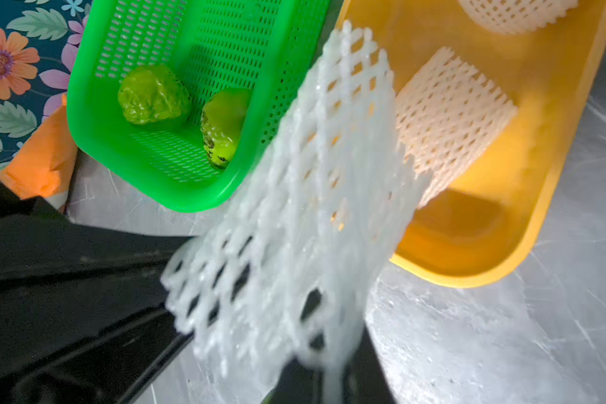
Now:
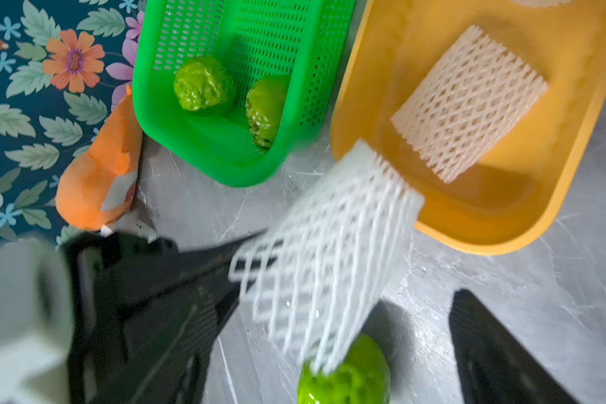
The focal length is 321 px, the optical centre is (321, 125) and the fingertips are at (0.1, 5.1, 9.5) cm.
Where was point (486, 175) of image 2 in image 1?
[457, 200]
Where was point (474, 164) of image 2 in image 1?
[445, 189]
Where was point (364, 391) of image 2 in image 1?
out of view
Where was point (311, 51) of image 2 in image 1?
[277, 65]
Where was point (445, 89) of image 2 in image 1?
[416, 109]
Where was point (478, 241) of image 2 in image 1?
[448, 272]
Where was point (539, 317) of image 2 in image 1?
[511, 354]
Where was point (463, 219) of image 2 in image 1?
[432, 247]
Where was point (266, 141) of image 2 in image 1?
[221, 160]
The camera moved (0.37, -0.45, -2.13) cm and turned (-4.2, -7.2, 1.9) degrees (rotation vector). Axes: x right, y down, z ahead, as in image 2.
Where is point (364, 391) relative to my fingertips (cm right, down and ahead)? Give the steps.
In image 1: out of view, so can't triangulate
Depth by eye ≈ 24.6 cm
Right of the camera ≈ 3.2 cm
Down from the camera ≈ 19.2 cm
From the fingertips = (right, down, depth) − fingertips = (3.2, 19.2, 24.6) − (0.1, 5.1, 9.5) = (3.1, 14.1, 15.1) cm
Between the fingers? no
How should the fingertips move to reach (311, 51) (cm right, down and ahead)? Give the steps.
In image 1: (277, 65)
Lens distortion: small, but non-square pixels can throw off triangulation
Depth by eye ≈ 24.7 cm
Right of the camera ≈ -0.8 cm
Down from the camera ≈ -5.3 cm
From the fingertips = (right, down, depth) − fingertips = (-0.8, -5.3, 24.7) − (0.1, 5.1, 9.5) = (-0.9, -10.4, 15.2) cm
Between the fingers? no
